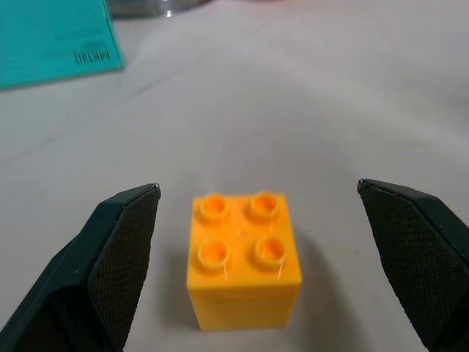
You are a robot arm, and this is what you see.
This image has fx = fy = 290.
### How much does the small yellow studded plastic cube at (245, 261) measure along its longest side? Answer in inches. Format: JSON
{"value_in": 1.8}

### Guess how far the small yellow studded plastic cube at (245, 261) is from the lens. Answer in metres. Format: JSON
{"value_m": 0.084}

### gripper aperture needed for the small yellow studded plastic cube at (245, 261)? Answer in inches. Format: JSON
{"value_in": 1.3}

